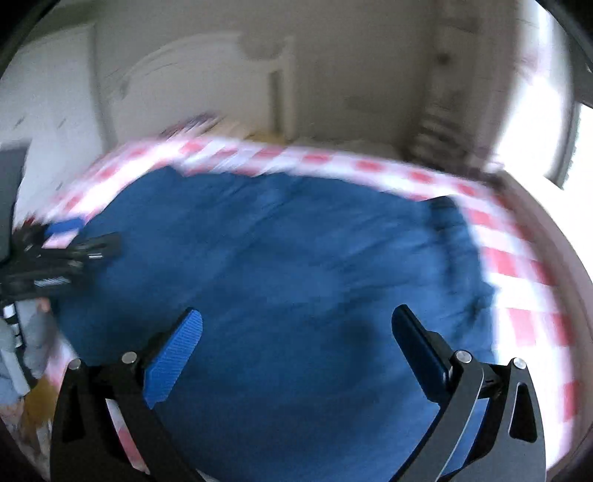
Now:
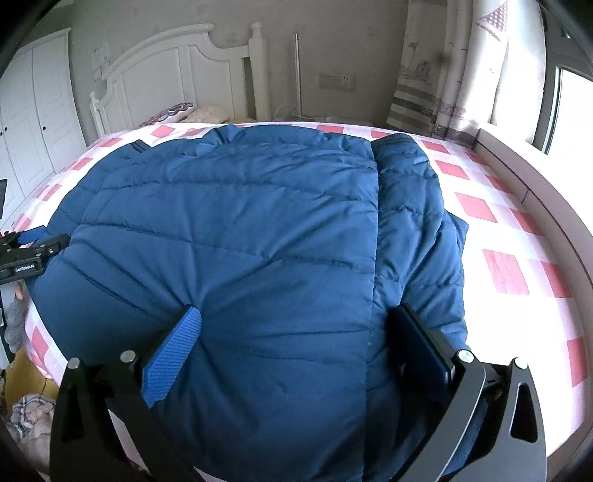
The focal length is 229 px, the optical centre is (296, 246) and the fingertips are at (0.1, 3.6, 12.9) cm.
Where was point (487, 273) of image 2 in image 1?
[508, 330]
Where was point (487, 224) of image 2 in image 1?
[509, 281]
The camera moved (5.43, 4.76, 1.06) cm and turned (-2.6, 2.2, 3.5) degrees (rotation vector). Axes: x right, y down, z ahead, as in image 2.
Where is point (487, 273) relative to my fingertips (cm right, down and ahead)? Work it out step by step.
Match in image 1: (508, 330)
Lens distortion: too large to triangulate
Depth by eye ≈ 16.4 cm
Right of the camera ≈ 18.5 cm
Down from the camera ≈ 2.6 cm
Offset = (right, down, depth) - fingertips = (18.5, 2.6, 16.4) - (0.1, 3.6, 12.9) = (18.4, -1.0, 3.5) cm
Would closing now pinch that exact spot? no
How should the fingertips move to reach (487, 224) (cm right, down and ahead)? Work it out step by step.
Match in image 1: (509, 281)
Lens distortion: too large to triangulate
Depth by eye ≈ 21.0 cm
Right of the camera ≈ 23.6 cm
Down from the camera ≈ -2.7 cm
Offset = (right, down, depth) - fingertips = (23.6, -2.7, 21.0) - (0.1, 3.6, 12.9) = (23.5, -6.3, 8.1) cm
Would closing now pinch that exact spot? no
